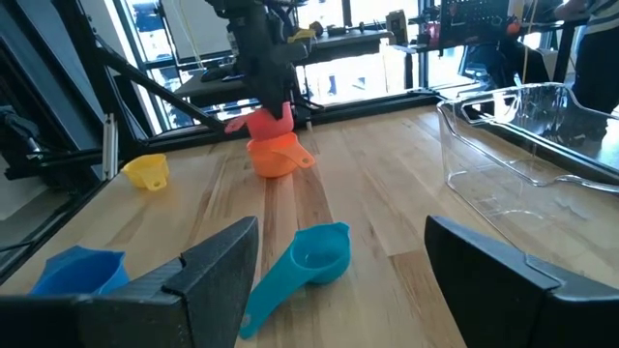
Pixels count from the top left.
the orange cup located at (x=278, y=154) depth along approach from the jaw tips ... 14.9 in.
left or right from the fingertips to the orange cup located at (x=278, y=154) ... Left.
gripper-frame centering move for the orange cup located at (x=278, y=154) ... 2.7 in to the left and 3.4 in down.
